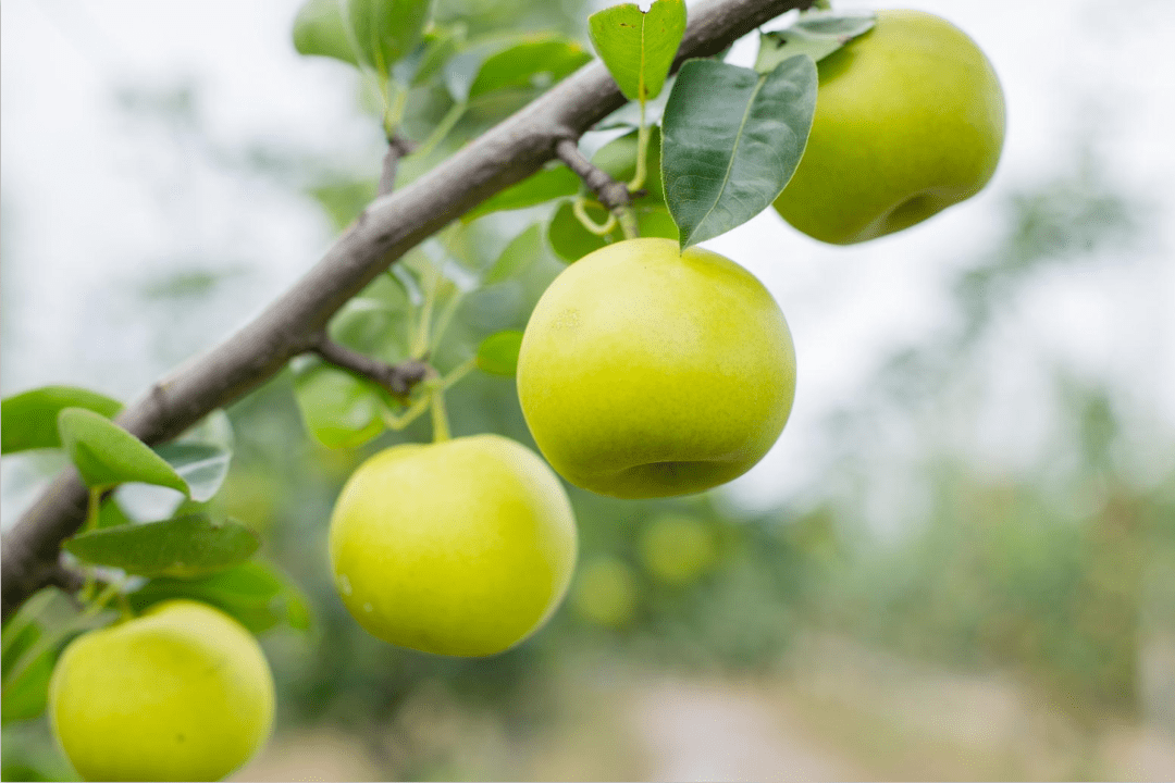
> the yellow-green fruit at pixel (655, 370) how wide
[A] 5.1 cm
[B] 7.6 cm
B
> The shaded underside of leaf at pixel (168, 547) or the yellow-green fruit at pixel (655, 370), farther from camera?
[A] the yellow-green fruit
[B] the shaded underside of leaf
B
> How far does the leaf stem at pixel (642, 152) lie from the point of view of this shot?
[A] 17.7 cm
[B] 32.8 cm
B
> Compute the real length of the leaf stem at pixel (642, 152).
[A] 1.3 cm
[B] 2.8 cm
B
